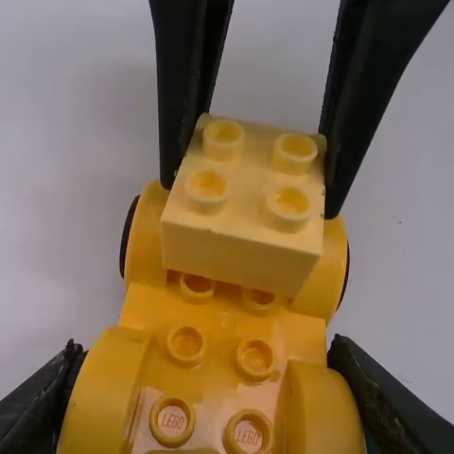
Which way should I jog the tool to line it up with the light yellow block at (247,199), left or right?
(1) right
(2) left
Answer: (1) right
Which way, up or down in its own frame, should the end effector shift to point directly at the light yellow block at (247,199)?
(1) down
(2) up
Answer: (2) up
